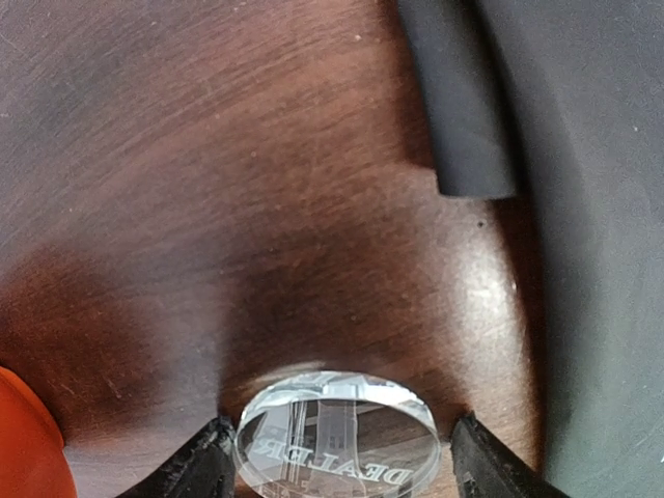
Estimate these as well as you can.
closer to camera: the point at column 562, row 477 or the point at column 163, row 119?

The point at column 163, row 119 is closer to the camera.

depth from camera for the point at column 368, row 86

6.2 centimetres or so.

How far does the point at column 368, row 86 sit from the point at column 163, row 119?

Looks like 4.3 centimetres.

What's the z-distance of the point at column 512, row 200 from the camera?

It's 6.9 centimetres away.

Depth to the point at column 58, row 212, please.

Estimated at 7.0 centimetres.

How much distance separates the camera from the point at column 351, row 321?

7.9 centimetres from the camera.

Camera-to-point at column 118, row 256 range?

Roughly 7.4 centimetres from the viewpoint.

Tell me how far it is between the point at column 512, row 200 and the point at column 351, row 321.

Roughly 4.5 centimetres in a straight line.

